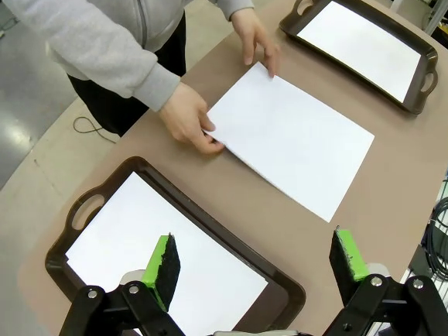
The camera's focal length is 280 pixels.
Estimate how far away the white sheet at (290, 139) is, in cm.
55.8
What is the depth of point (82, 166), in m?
1.44
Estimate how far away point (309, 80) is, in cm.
58.9
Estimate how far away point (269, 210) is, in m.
0.48
